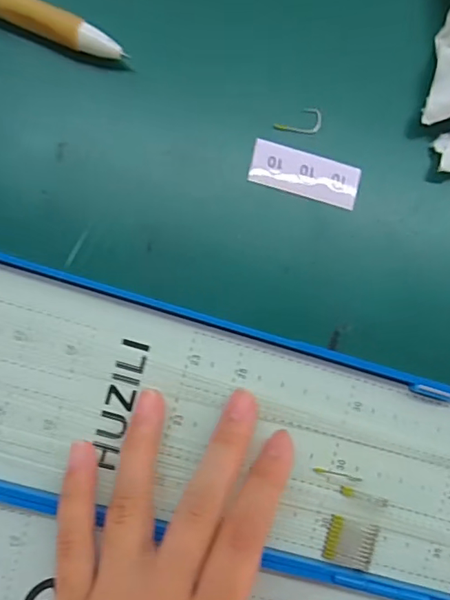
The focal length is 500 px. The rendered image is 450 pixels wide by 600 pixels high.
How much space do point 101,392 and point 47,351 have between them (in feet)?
0.087

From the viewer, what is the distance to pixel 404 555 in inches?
7.71

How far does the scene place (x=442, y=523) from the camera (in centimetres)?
19.9

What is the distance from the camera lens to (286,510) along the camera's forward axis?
0.645ft

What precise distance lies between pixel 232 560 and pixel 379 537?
7.3cm

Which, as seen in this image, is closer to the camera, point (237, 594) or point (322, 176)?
point (237, 594)

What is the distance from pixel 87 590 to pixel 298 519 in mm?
86

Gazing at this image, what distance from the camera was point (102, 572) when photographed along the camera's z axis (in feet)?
0.558

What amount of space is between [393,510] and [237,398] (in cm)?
8.5

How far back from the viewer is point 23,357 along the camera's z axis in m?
0.203

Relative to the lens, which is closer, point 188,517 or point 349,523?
point 188,517

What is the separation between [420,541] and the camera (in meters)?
0.198

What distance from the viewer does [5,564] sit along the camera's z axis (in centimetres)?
18.8

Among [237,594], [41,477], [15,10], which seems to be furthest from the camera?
[15,10]

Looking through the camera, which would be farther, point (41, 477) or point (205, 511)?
point (41, 477)

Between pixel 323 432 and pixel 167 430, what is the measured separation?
2.56 inches

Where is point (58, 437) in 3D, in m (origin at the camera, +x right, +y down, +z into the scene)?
(-0.066, 0.055, 0.197)

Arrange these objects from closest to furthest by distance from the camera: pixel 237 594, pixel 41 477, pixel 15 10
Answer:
pixel 237 594
pixel 41 477
pixel 15 10

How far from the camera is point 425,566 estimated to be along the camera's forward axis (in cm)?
19.5

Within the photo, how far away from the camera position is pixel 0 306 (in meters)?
0.205

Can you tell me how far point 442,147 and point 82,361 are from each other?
6.94 inches

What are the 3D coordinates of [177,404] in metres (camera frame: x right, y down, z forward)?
(-0.019, 0.043, 0.202)

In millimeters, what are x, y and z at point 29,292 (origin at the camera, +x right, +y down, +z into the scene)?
(-76, -2, 206)
